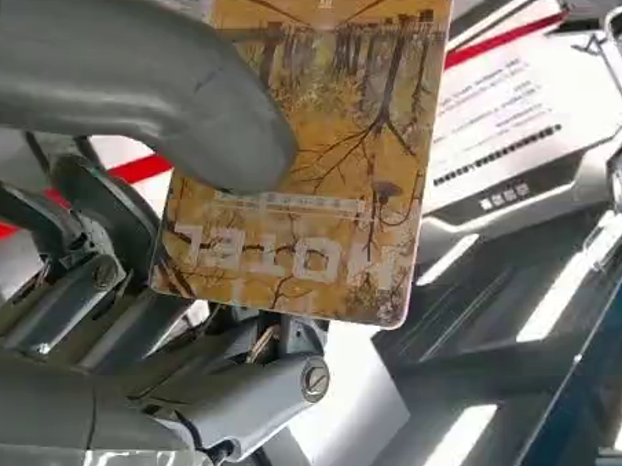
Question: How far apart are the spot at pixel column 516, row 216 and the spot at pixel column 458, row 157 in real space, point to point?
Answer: 1.08 m

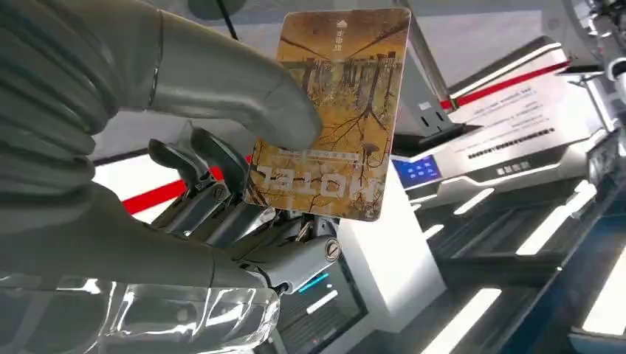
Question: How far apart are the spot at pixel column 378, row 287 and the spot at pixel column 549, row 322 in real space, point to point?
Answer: 1.53 m

